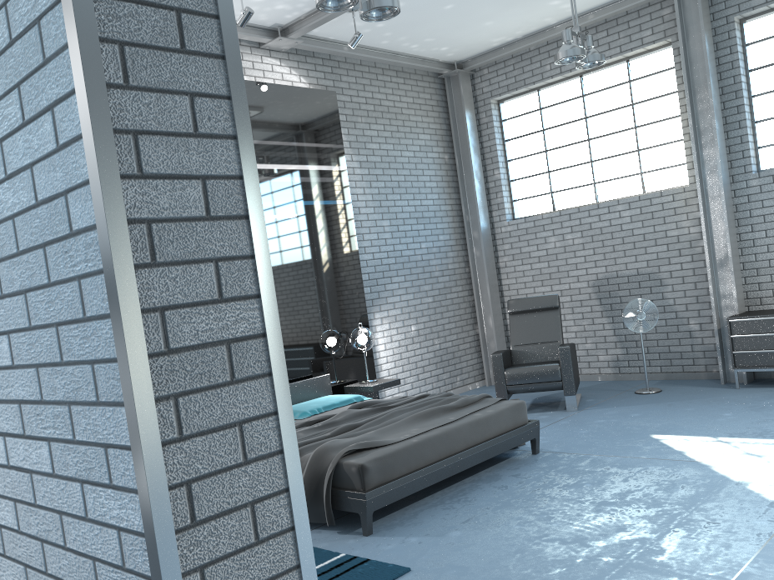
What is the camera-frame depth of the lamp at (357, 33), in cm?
687.2
